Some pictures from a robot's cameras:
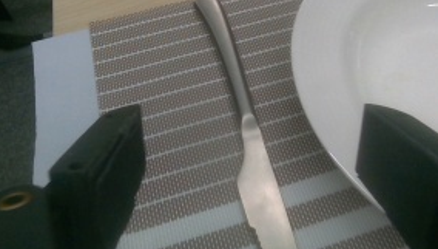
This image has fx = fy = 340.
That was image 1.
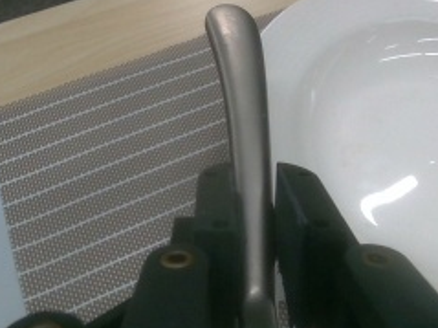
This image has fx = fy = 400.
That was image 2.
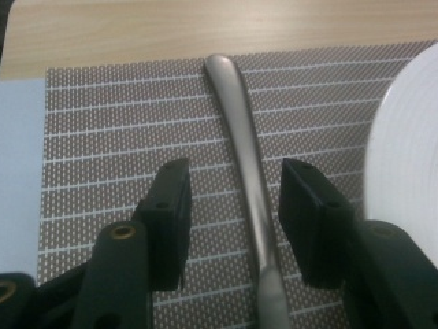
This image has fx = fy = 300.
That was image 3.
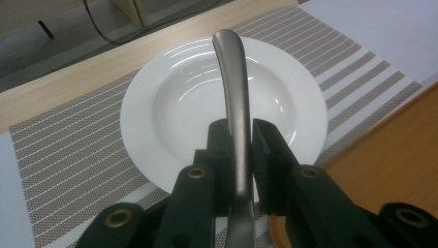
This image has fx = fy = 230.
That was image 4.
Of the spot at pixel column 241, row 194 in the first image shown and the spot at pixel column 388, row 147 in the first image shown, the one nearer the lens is the spot at pixel column 388, row 147 in the first image shown.
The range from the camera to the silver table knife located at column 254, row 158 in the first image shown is 184 millimetres.
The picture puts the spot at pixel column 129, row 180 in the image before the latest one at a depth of 124 millimetres.
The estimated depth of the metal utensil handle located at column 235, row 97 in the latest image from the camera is 105 millimetres.
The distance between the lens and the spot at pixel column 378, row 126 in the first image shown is 90 millimetres.
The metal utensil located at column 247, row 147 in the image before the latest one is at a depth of 135 millimetres.
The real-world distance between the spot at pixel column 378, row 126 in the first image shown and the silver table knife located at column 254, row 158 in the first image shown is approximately 99 millimetres.
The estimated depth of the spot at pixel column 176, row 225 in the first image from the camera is 173 millimetres.
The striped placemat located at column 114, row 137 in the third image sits 131 millimetres from the camera.
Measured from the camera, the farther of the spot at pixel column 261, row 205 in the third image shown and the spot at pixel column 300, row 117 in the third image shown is the spot at pixel column 300, row 117 in the third image shown.
